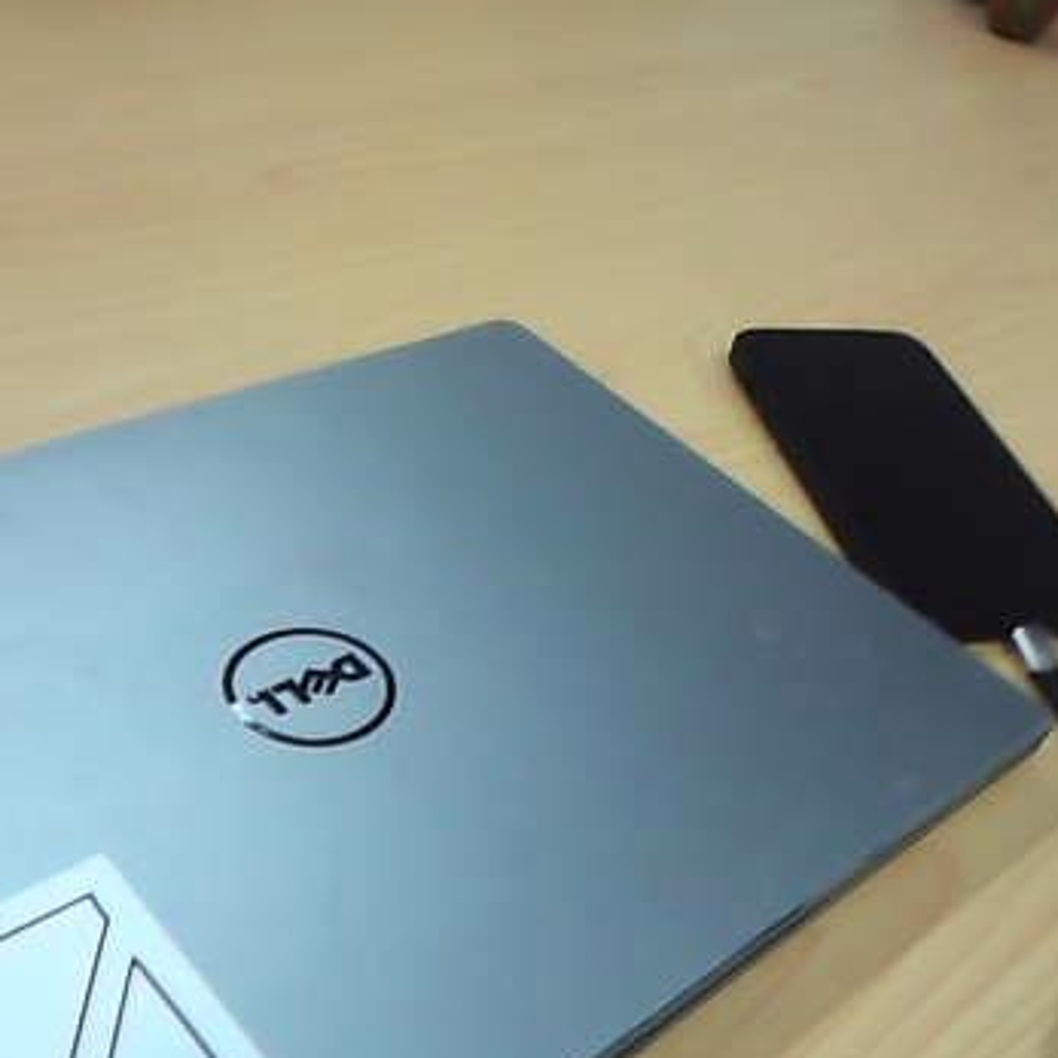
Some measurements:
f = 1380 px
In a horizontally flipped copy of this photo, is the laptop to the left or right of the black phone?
right

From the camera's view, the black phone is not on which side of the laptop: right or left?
left

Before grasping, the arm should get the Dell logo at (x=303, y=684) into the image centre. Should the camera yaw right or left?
left

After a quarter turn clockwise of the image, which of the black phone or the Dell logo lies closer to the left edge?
the Dell logo

